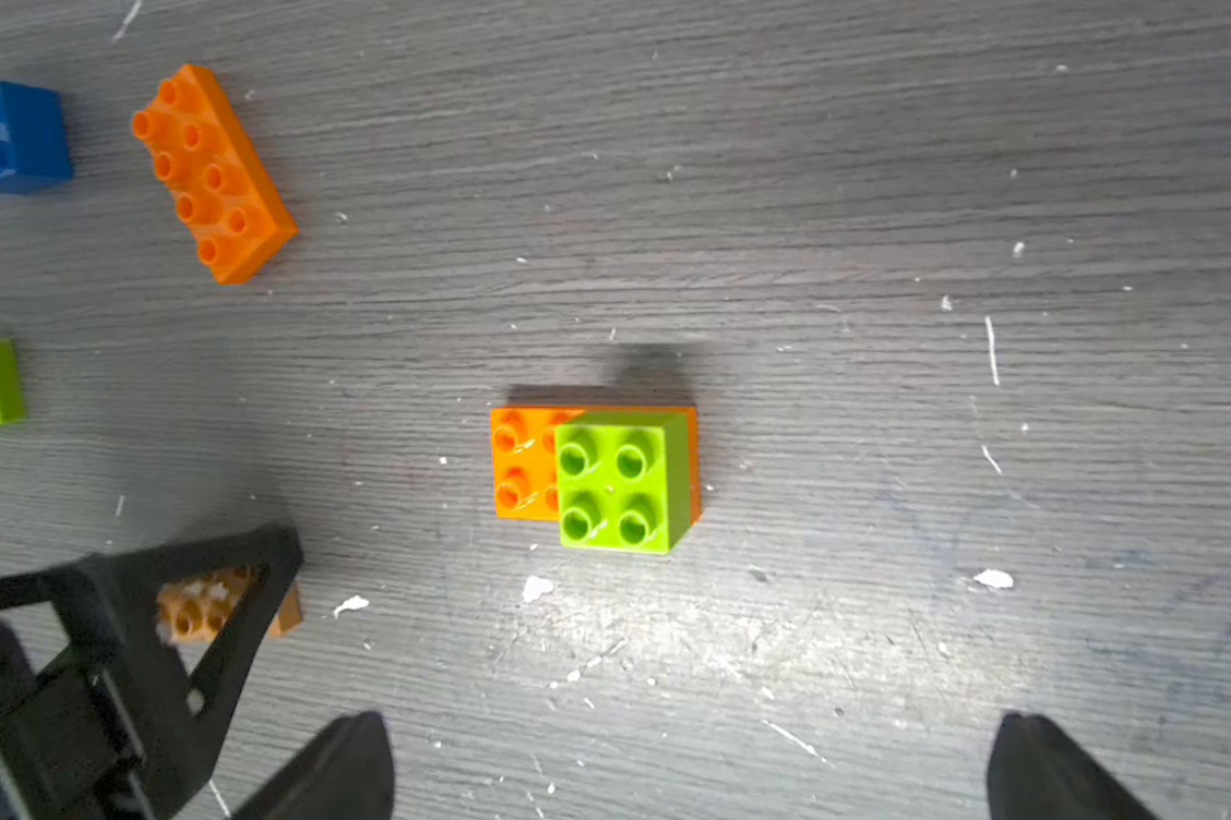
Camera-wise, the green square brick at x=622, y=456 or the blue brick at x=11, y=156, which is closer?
The green square brick
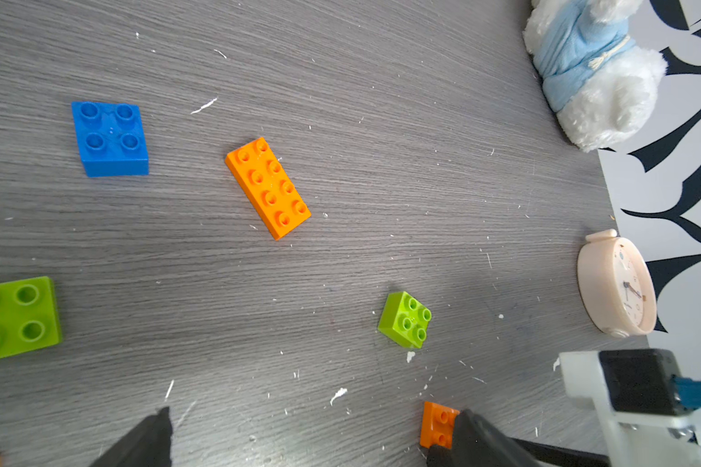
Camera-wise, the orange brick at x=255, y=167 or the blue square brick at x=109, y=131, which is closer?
The blue square brick
